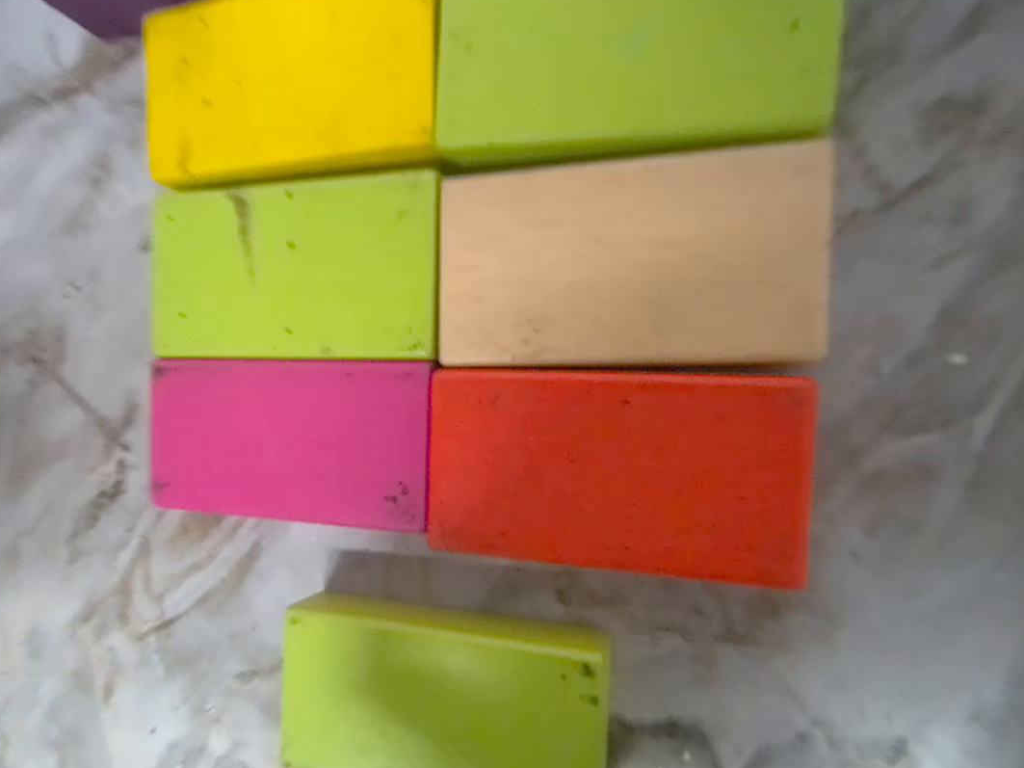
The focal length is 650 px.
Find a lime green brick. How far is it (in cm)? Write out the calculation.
Location: (450, 708)
Edge pixels: (283, 692), (606, 736)
Apparent span = √((606 - 283)² + (736 - 692)²) = 326 px
Physical span ≈ 6.0 cm
Distance = focal length × physical span / apparent span = 650 × 6.0 / 326 = 12.0 cm
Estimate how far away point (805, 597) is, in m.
0.107
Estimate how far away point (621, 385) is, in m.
0.101
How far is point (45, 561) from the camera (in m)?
0.160
